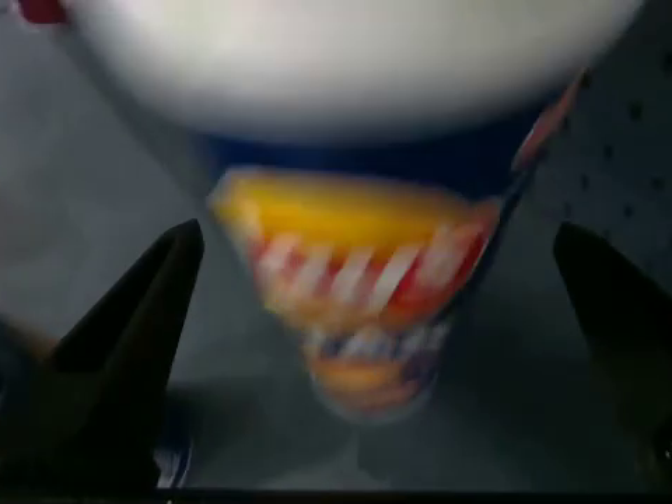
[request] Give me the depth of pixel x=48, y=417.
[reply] I'd say 67 mm.
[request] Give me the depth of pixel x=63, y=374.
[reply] I'd say 74 mm.
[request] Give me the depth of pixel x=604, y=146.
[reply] I'd say 202 mm.
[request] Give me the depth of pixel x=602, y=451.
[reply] I'd say 189 mm.
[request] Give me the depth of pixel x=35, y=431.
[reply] I'd say 65 mm.
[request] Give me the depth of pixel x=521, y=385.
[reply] I'd say 206 mm.
